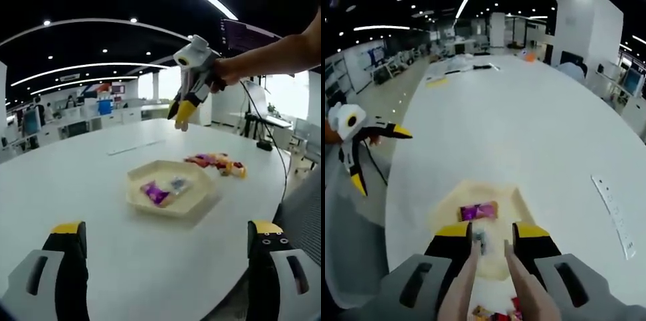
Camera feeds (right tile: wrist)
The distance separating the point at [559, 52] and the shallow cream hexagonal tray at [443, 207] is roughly 339.2cm.
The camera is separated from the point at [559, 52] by 204.4cm.
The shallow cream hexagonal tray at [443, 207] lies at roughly 27.9cm from the camera.
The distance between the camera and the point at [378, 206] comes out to 29.7cm.
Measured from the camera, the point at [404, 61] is 406.0cm away.
